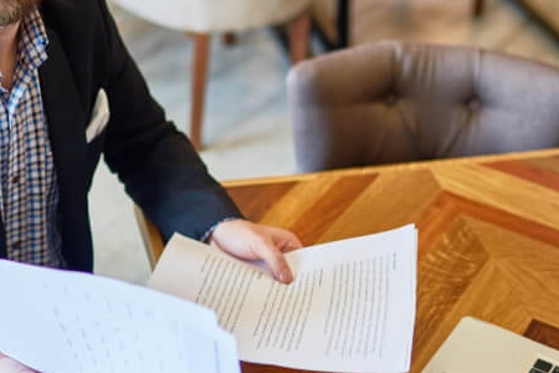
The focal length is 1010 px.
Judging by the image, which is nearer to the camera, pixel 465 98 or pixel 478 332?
pixel 478 332

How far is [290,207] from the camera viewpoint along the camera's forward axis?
1470 millimetres

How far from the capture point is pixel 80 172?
1.47 meters

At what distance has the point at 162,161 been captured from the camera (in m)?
1.57

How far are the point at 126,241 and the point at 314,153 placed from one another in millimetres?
954

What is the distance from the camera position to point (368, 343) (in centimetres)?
121

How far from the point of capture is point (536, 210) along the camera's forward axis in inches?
59.0

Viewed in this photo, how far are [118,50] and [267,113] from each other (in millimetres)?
1596

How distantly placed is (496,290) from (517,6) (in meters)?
2.71

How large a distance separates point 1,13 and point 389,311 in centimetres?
62

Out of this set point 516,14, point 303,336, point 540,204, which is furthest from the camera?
point 516,14

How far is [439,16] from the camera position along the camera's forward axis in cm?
376

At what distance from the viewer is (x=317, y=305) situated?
125 cm

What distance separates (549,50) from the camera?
3614 millimetres

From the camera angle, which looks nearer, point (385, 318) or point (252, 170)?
point (385, 318)

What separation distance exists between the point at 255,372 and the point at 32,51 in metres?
0.55

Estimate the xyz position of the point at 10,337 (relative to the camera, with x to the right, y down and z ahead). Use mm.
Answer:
(-292, 165, 1086)

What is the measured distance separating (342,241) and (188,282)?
0.21m

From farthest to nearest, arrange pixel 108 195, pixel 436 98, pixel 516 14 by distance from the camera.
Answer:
pixel 516 14 → pixel 108 195 → pixel 436 98

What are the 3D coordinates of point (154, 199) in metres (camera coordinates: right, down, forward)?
(-0.19, 0.02, 1.52)

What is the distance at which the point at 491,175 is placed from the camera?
1563 millimetres

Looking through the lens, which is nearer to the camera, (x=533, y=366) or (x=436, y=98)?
(x=533, y=366)

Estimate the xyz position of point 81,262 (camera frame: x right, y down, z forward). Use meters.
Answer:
(-0.31, 0.12, 1.55)
